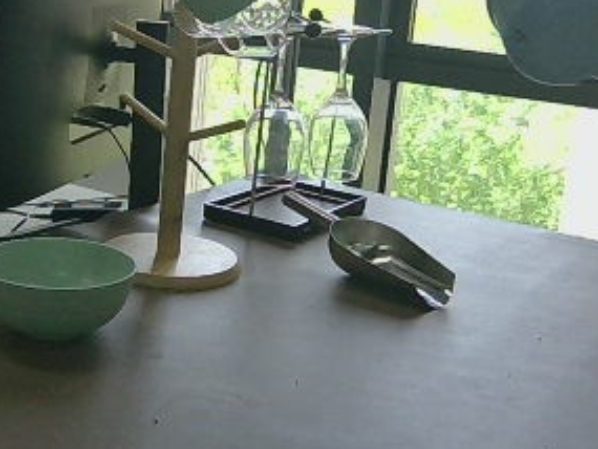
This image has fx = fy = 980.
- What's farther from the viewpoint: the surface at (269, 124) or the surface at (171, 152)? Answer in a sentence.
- Comparing the surface at (269, 124) with the surface at (171, 152), the object at greater depth is the surface at (269, 124).
